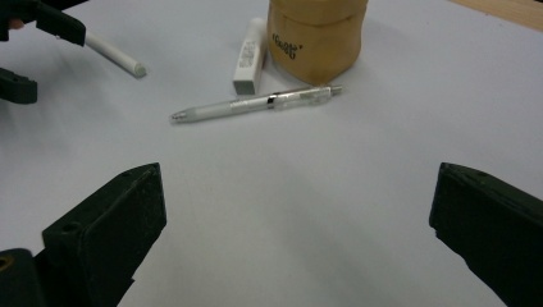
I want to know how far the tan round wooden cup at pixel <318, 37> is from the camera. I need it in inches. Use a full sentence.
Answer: In camera coordinates, the tan round wooden cup at pixel <318, 37> has a depth of 8.3 in.
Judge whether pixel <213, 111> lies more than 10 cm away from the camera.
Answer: Yes.
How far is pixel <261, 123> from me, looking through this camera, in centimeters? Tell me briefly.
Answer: The distance between the lens and pixel <261, 123> is 23.0 cm.
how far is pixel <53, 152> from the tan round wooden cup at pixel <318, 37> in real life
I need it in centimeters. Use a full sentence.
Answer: distance from the tan round wooden cup at pixel <318, 37> to pixel <53, 152> is roughly 24.0 cm
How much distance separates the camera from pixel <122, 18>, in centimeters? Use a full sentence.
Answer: From where the picture was taken, pixel <122, 18> is about 35.9 cm away.
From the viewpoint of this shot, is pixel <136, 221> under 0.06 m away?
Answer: No.
